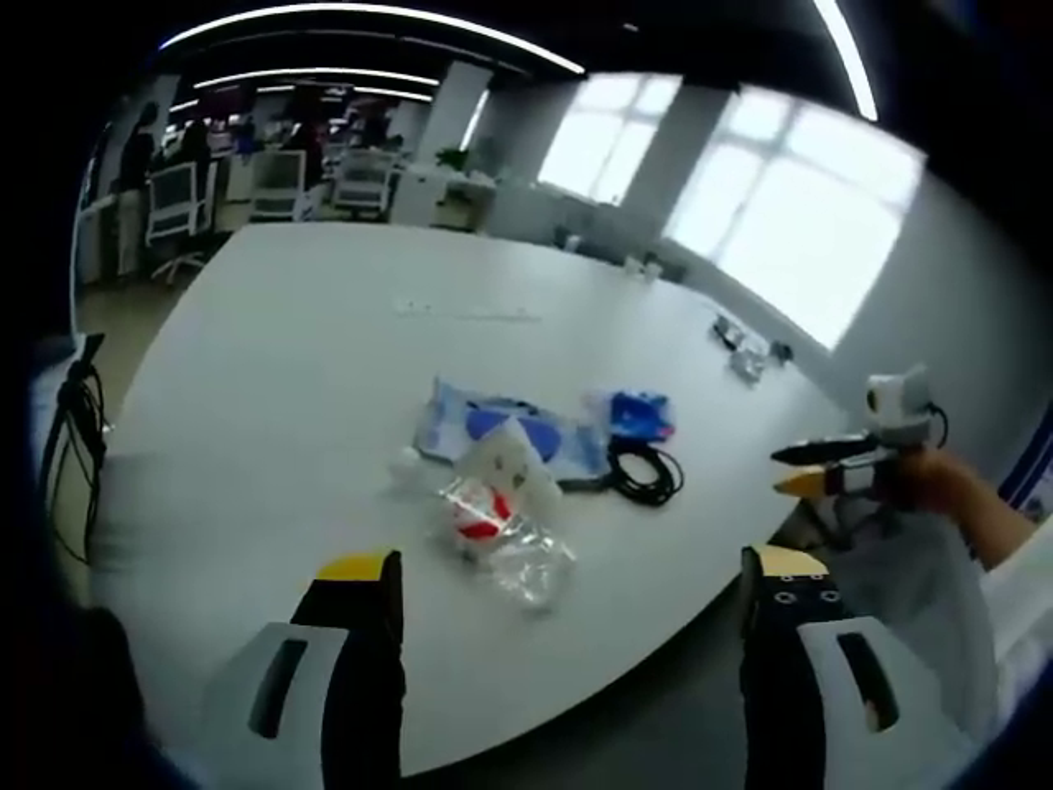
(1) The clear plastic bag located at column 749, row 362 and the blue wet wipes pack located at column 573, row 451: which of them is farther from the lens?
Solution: the clear plastic bag
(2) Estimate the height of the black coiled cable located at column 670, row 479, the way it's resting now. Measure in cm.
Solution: 1.9 cm
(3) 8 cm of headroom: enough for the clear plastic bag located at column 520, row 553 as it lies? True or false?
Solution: true
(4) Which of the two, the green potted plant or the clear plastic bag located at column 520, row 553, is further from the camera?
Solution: the green potted plant
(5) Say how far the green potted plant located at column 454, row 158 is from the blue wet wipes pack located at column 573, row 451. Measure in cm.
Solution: 363.3 cm
